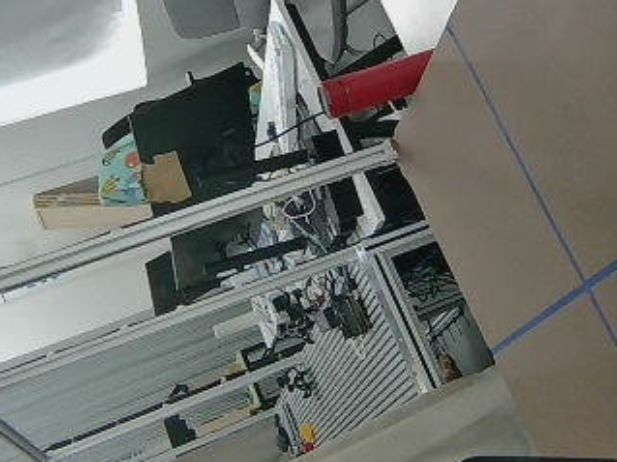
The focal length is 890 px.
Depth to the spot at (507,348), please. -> It's roughly 1.40 m from the lens.
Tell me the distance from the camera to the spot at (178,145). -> Roughly 2.33 m.
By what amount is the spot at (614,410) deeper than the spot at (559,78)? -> 0.16 m farther.
